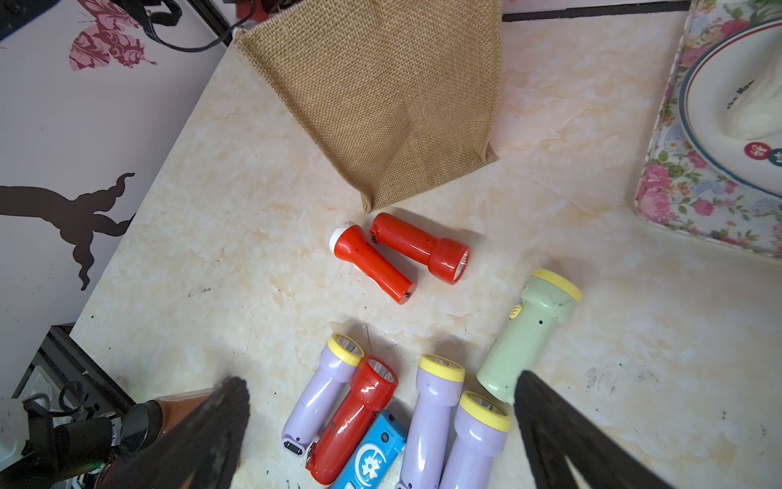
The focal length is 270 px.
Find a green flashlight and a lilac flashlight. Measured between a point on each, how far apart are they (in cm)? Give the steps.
Green flashlight: at (552, 296), depth ≈ 25.5 cm
Lilac flashlight: at (340, 355), depth ≈ 30.0 cm
Offset across the image ≈ 21.6 cm
Depth offset = 30.0 − 25.5 = 4.5 cm
Total distance = √(offset across the image² + depth offset²) = √(21.6² + 4.5²) = 22.1 cm
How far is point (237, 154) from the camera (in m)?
0.54
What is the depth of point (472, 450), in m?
0.24
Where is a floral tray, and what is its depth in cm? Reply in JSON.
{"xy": [688, 199], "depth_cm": 27.7}
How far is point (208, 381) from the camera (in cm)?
39.7
